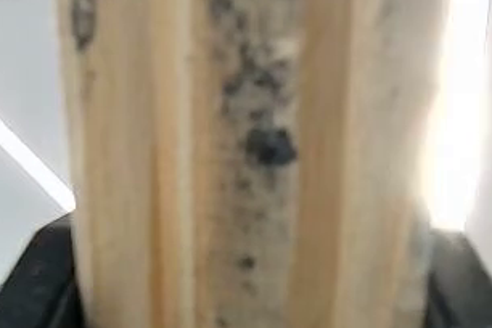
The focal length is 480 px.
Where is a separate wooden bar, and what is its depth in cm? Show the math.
Location: (251, 86)
Edges: (74, 218), (423, 218)
Size in pixels = 423 − 74 = 349 px
Real size ≈ 4.5 cm
Distance = focal length × real size ÷ size in pixels = 480 × 4.5 ÷ 349 = 6.2 cm
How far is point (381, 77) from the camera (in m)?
0.06
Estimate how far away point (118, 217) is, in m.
0.06
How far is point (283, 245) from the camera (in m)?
0.06
